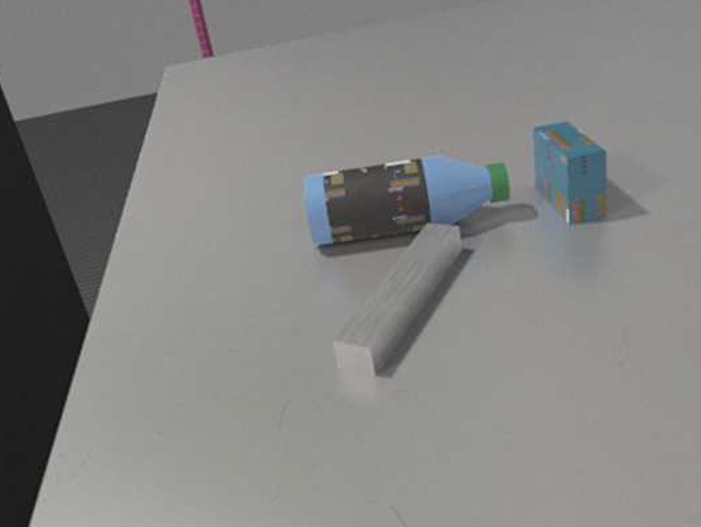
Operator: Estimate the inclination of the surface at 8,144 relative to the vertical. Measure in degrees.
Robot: 0°
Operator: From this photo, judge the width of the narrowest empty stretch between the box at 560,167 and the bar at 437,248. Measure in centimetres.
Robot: 8.4 cm
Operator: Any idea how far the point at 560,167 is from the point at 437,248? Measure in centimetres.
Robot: 11.7 cm
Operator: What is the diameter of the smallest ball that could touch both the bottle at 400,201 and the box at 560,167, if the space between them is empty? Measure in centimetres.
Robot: 3.3 cm
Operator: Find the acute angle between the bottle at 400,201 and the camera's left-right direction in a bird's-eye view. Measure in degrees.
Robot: 1°
